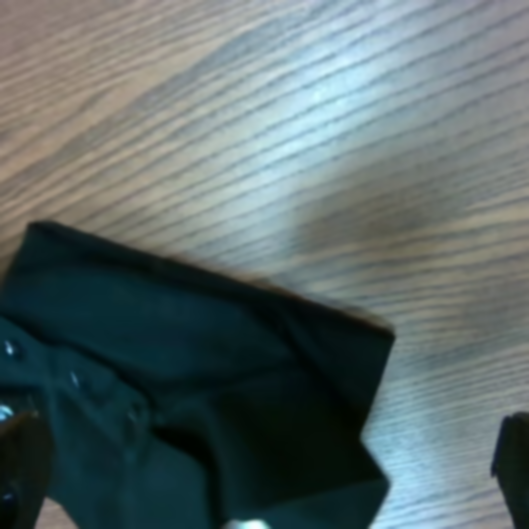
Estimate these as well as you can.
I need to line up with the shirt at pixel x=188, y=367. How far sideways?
For the shirt at pixel x=188, y=367: 5.1 centimeters to the left.
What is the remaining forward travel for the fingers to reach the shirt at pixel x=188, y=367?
Around 16.1 centimeters to go.
